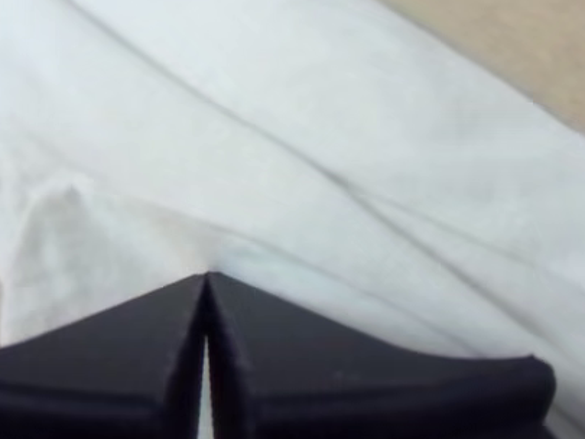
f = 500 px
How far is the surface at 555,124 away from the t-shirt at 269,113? About 75 millimeters
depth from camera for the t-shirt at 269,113 About 130 millimeters
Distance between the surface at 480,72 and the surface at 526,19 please About 22 millimeters
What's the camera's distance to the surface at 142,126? About 144 millimeters
